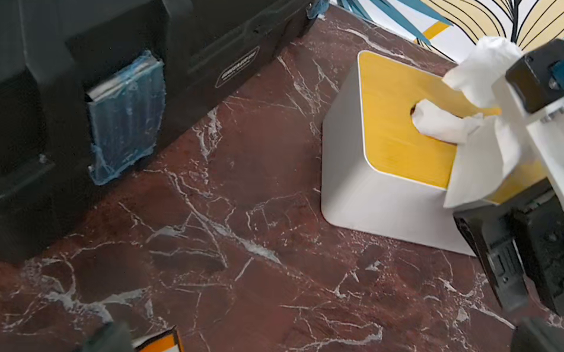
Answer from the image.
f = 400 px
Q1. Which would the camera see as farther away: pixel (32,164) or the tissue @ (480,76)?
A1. the tissue @ (480,76)

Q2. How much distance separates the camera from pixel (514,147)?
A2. around 0.253 meters

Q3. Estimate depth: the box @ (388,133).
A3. around 0.315 meters

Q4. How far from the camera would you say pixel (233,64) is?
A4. around 0.339 meters

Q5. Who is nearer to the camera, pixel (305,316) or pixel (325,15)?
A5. pixel (305,316)

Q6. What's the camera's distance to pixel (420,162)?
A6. around 0.312 meters

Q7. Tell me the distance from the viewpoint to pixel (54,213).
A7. around 0.257 meters

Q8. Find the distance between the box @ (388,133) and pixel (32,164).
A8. around 0.234 meters

